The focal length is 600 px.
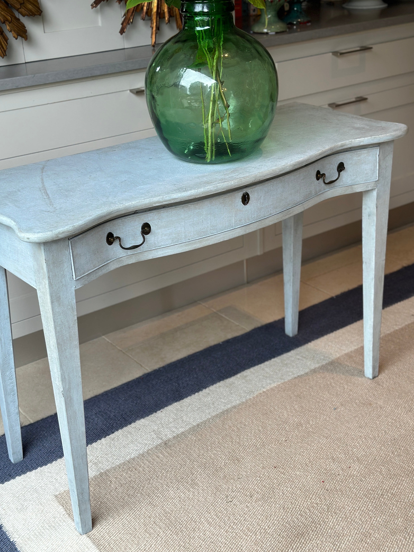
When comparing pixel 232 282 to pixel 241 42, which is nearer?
pixel 241 42

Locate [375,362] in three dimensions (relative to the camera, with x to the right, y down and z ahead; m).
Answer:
(0.48, 0.25, 1.73)

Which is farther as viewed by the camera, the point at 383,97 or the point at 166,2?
the point at 383,97

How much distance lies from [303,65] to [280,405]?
3.88ft

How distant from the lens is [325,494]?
1356mm

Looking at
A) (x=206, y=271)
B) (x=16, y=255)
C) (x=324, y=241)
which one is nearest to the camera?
(x=16, y=255)

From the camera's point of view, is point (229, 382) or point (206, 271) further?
point (206, 271)

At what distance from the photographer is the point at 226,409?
1.65m

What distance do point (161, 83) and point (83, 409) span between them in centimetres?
66

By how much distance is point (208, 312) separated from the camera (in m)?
2.18

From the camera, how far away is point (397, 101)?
2.44 m

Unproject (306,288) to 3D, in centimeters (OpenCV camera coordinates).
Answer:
(38, 5, 231)

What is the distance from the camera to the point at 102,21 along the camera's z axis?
186 centimetres

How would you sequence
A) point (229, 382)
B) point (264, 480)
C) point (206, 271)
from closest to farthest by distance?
1. point (264, 480)
2. point (229, 382)
3. point (206, 271)

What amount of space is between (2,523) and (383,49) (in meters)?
2.05

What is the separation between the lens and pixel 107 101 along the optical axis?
5.65 feet

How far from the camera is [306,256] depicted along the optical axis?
99.7 inches

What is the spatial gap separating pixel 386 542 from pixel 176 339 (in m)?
0.97

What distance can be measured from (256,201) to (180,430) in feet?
2.22

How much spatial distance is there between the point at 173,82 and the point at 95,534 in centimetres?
95

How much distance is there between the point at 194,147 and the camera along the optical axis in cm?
123

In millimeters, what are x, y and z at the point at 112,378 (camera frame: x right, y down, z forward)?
(-285, 310, 1827)

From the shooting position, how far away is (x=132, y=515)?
1.33m
